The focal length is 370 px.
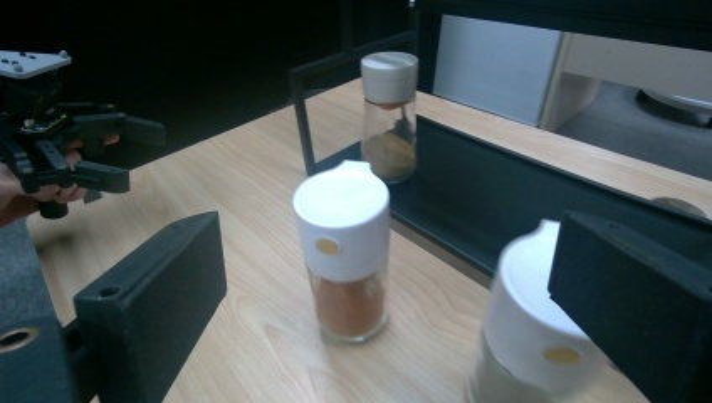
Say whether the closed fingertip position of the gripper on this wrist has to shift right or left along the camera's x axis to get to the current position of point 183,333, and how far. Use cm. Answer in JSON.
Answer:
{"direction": "left", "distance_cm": 4.4}

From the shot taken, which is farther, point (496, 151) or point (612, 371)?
point (496, 151)

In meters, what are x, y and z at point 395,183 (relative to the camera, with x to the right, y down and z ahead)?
(0.049, -0.022, 0.447)

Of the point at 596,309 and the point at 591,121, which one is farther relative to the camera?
the point at 591,121

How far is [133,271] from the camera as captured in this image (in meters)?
0.065

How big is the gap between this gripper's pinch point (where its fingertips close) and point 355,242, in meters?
0.110

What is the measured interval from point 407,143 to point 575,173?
0.201 metres

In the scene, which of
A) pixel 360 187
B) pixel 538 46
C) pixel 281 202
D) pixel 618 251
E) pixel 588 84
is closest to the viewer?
pixel 618 251

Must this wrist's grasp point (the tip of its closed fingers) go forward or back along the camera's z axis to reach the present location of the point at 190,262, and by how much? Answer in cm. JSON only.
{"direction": "back", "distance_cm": 3.6}

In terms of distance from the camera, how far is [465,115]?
1.980ft

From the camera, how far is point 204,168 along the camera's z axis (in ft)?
1.676

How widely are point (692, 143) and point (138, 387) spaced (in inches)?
89.93

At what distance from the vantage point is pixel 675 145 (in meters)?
1.675

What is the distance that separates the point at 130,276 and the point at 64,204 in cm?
43.7

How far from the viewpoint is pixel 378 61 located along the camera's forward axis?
14.33 inches

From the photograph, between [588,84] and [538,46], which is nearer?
[538,46]

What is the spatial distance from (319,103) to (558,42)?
1.227 m

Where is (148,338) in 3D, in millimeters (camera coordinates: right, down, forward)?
(-36, 24, 63)

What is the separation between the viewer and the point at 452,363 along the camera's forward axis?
0.901ft

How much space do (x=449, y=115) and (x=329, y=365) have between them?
0.460 m

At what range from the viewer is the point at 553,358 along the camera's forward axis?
15.4 centimetres

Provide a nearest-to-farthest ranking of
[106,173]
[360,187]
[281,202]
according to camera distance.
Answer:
[360,187] → [106,173] → [281,202]

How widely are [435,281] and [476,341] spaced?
67mm

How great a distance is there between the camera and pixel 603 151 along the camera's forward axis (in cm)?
48.6

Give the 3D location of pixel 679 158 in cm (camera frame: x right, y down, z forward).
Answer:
(141.9, -18.9, 159.0)

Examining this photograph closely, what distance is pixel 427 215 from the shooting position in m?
0.395

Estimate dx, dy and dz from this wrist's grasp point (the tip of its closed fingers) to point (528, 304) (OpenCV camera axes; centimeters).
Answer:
(6.4, 3.7, 4.1)
